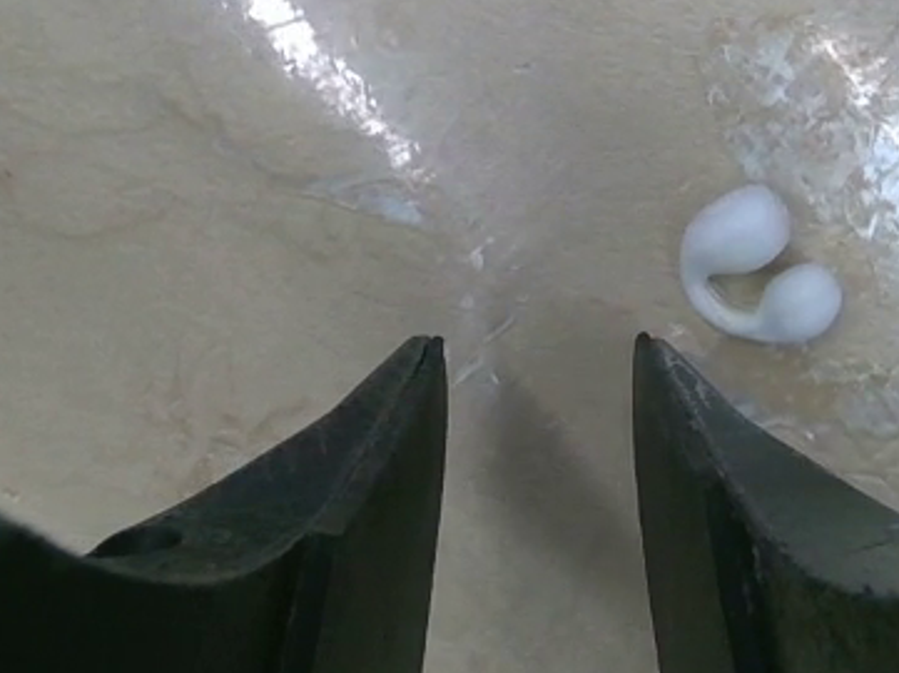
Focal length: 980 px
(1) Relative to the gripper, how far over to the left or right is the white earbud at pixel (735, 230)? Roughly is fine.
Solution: right by 0.03 metres
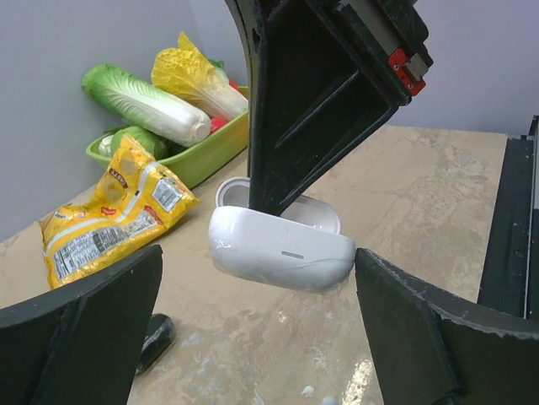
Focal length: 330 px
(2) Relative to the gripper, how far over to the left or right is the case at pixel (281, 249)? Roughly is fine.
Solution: right by 0.01 metres
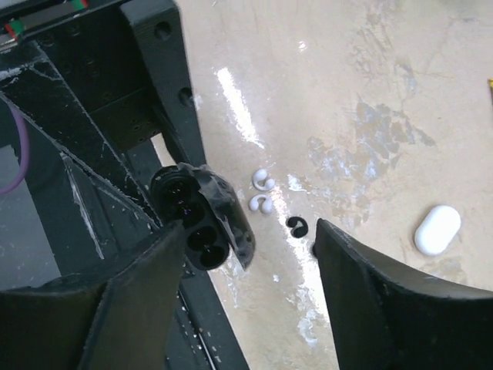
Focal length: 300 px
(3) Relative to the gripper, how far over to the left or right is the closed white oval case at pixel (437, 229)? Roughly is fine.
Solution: right by 0.23 metres
